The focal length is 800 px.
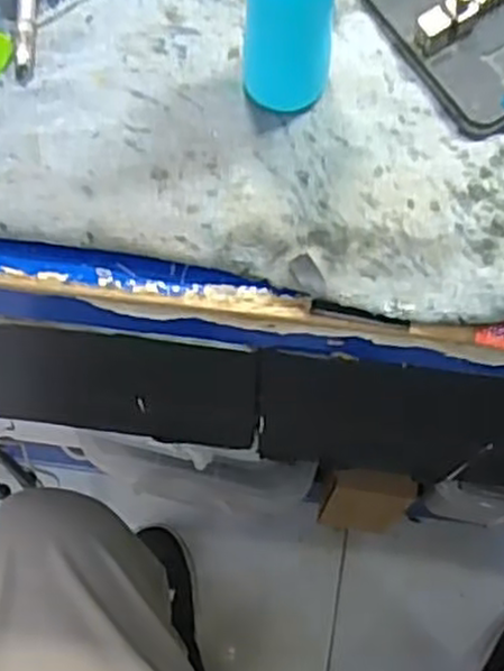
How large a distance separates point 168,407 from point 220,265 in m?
0.210

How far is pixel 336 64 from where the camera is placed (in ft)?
1.201

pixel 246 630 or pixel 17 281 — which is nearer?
pixel 17 281

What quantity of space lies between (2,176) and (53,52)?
62mm

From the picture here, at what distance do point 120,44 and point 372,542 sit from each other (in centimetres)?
83.8

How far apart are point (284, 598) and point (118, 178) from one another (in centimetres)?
83.3

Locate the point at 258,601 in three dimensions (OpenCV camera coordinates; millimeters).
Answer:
(10, 368, 1054)

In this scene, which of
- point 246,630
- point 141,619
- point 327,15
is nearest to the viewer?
point 327,15

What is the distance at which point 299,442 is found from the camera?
529 mm

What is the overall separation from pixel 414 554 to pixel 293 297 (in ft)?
2.682

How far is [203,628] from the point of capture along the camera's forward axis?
1037 millimetres

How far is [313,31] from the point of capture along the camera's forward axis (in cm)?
32.6

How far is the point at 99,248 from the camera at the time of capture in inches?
13.17

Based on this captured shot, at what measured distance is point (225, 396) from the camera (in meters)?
0.527

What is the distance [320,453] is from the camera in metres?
0.530

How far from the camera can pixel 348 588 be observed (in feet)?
3.456

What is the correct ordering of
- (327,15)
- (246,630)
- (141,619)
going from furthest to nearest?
1. (246,630)
2. (141,619)
3. (327,15)

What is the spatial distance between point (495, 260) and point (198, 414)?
252mm

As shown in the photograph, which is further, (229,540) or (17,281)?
(229,540)

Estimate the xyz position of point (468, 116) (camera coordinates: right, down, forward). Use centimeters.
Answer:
(8.5, -8.3, 34.6)

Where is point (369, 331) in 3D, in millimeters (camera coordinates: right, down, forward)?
(48, 1, 336)

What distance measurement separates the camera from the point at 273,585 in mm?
1062
